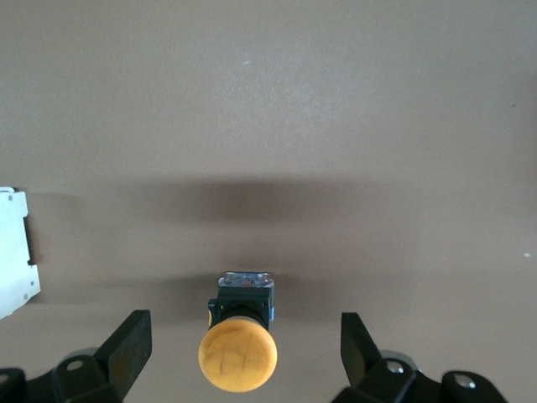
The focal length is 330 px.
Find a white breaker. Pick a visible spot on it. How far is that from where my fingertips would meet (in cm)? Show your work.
Where the fingertips would meet: pixel (249, 321), depth ≈ 16.4 cm
White breaker: pixel (13, 253), depth ≈ 20.9 cm
Forward = object depth - fingertip depth = 20.9 - 16.4 = 4.5 cm
Right of the fingertips ≈ -15.6 cm
Down from the fingertips ≈ -2.7 cm
Total distance = √(forward² + right² + down²) = √(4.5² + (-15.6)² + (-2.7)²) = 16.5 cm
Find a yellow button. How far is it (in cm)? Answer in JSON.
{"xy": [237, 357], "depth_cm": 15.7}
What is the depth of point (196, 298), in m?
0.23
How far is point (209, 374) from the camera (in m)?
0.16
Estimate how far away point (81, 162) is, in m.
0.22
